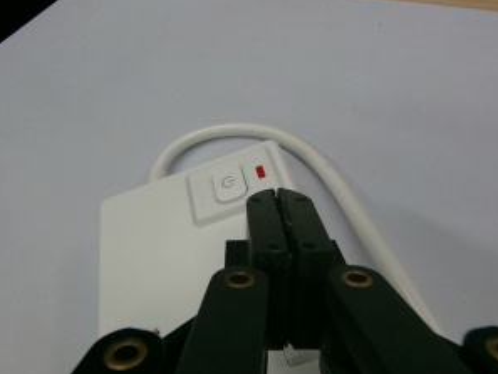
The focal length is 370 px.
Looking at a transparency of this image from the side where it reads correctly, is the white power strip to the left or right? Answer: Left
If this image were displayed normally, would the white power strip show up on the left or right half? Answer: Left
